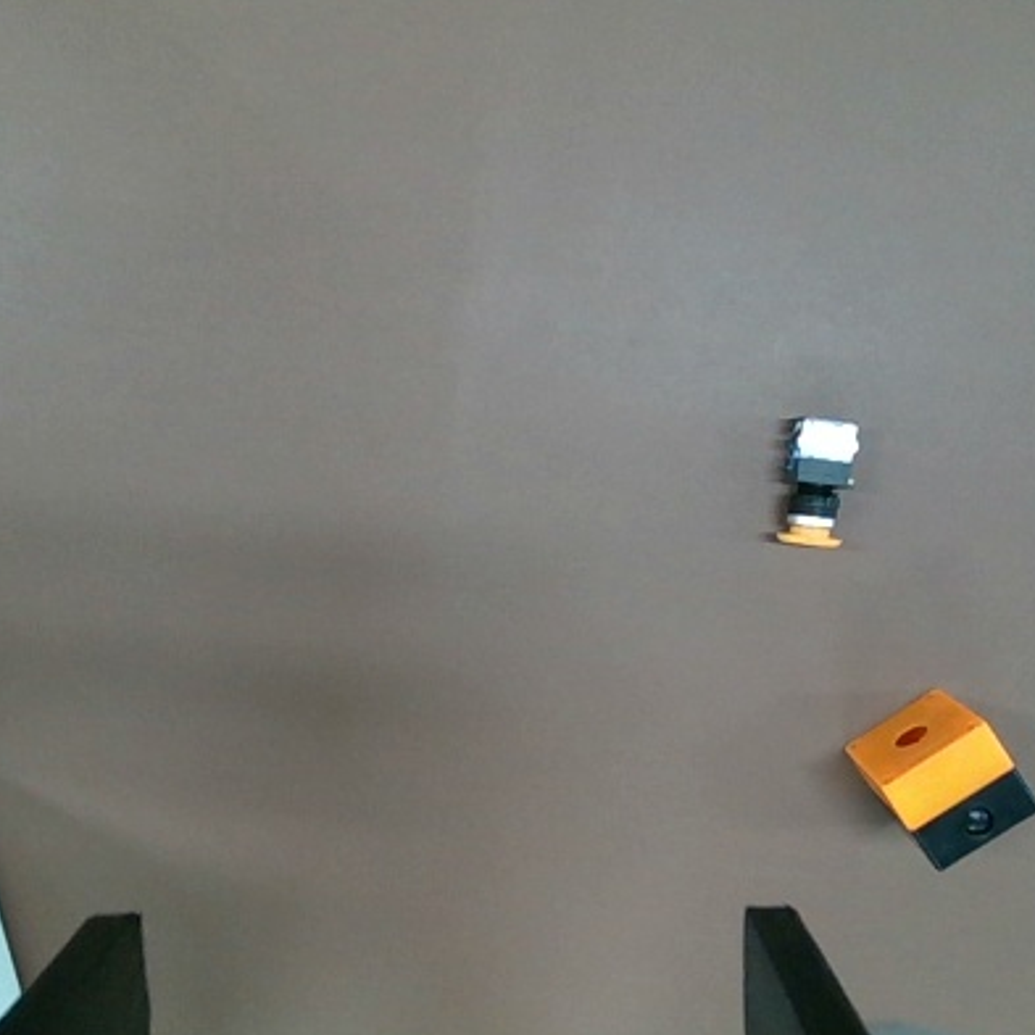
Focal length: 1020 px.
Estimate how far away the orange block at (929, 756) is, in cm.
57.3
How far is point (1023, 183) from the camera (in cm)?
60.8
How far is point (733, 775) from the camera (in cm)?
66.8
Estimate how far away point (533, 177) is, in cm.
61.5
